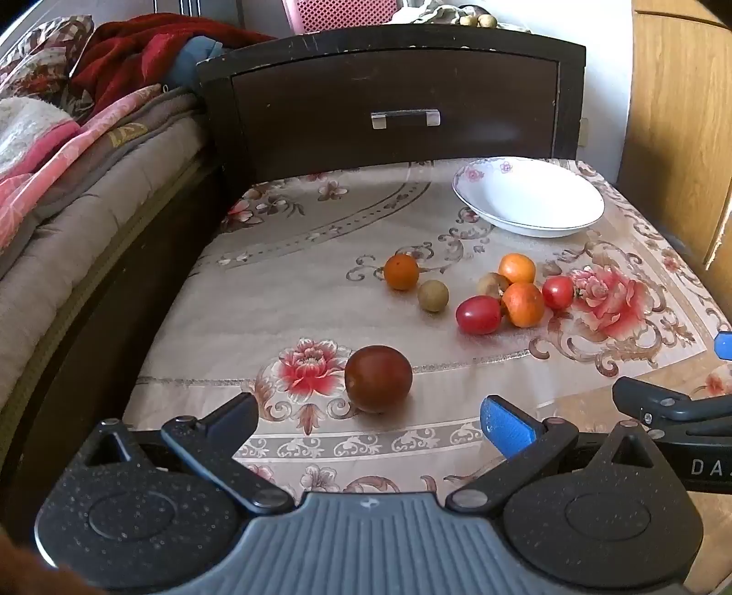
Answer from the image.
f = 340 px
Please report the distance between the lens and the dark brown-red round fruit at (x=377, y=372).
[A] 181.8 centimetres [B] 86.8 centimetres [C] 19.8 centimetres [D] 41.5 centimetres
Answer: C
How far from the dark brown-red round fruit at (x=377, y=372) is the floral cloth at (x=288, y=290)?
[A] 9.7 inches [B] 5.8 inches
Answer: B
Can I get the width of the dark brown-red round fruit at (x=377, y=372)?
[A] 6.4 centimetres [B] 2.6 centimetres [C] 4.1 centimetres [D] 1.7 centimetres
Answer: C
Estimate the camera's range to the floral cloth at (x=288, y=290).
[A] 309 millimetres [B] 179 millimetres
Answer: A
